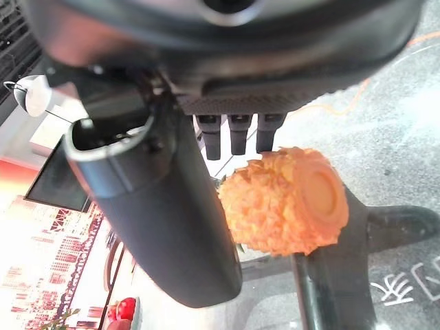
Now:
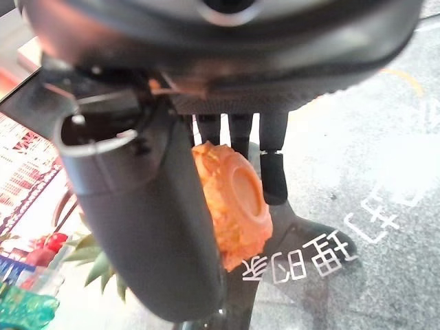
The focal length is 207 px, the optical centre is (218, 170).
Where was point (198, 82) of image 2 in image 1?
on the gripper
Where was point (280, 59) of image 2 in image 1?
on the gripper
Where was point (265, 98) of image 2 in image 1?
on the gripper
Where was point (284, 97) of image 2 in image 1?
on the gripper
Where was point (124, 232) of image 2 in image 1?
on the gripper
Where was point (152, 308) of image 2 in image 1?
on the gripper
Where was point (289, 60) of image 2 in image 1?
on the gripper
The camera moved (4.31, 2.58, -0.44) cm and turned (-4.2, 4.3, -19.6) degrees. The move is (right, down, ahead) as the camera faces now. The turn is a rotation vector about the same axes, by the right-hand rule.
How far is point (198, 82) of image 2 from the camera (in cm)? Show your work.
Match in image 1: it moves with the camera, so can't triangulate
Depth by eye: about 5.0 cm
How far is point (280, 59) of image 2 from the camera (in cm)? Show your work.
Match in image 1: it moves with the camera, so can't triangulate
Depth by eye: about 4.7 cm
